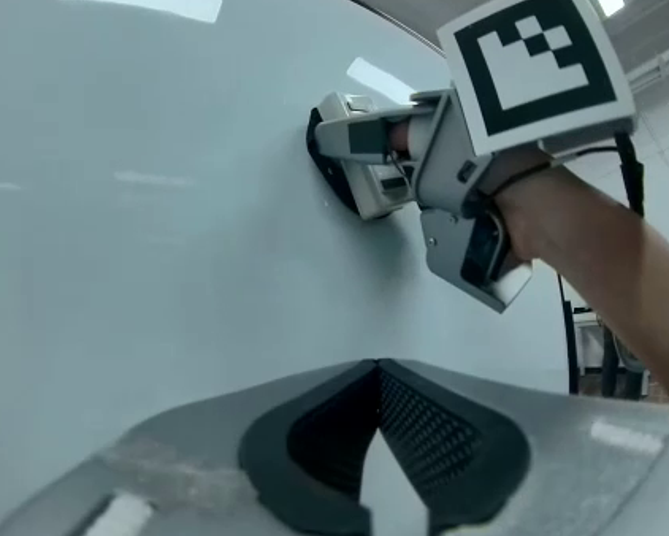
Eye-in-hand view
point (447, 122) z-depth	10.5 cm
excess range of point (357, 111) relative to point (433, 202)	4.9 cm
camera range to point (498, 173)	10.5 cm
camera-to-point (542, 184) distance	10.0 cm
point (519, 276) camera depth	13.2 cm
